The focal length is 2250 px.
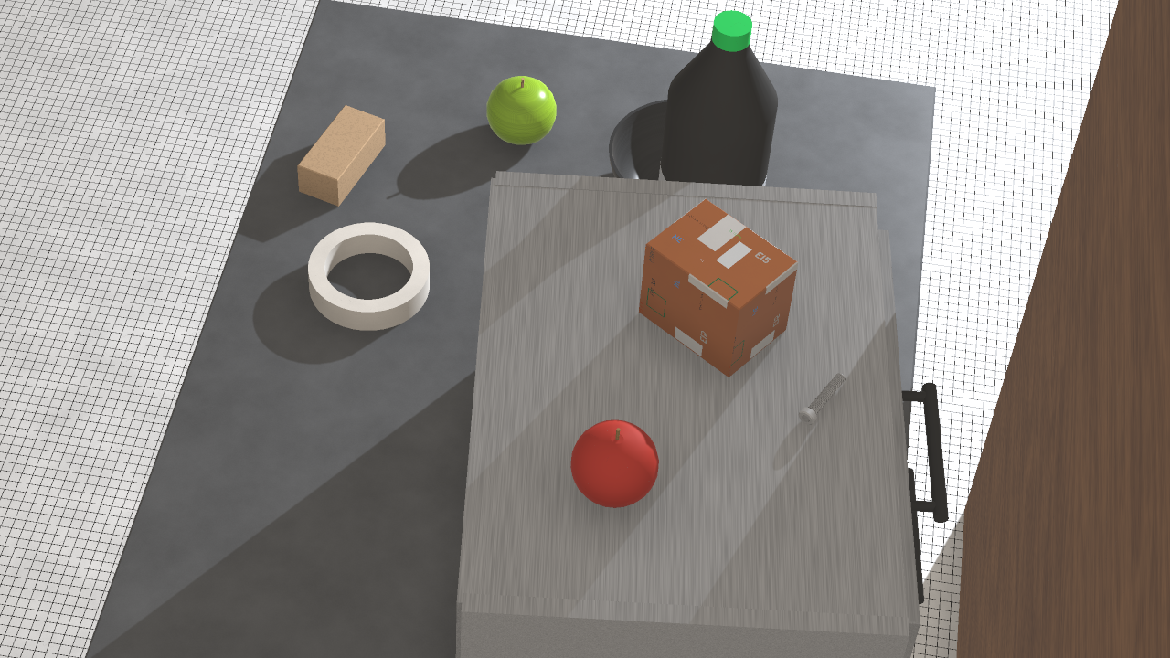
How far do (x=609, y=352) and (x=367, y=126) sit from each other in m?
0.504

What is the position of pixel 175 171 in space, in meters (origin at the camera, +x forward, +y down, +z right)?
(2.950, -0.207, -0.537)

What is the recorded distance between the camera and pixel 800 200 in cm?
173.0

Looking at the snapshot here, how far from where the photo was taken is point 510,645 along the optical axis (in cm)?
149.7

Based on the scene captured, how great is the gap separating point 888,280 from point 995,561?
2.285ft

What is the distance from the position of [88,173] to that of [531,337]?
146.4cm

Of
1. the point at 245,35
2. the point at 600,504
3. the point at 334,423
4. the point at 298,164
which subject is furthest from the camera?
the point at 245,35

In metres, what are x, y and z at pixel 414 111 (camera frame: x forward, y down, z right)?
(2.097, -0.203, -0.159)

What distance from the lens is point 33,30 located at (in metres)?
3.113

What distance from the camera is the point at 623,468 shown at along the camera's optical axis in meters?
1.491

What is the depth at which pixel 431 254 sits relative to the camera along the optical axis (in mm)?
1979

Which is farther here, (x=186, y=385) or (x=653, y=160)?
(x=653, y=160)

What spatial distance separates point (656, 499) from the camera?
1.537 m

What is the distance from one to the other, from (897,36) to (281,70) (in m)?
0.870

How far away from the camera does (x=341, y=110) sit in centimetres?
204.4

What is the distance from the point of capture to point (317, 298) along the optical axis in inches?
75.52

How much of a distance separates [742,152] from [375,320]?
355 mm

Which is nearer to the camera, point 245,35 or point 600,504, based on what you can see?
point 600,504

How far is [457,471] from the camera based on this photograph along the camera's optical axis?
1.825m

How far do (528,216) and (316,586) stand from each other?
0.332m

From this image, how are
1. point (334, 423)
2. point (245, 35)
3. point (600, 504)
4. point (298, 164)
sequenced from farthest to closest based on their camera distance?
point (245, 35), point (298, 164), point (334, 423), point (600, 504)

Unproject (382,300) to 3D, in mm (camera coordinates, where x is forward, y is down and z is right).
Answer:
(1909, -24, -172)
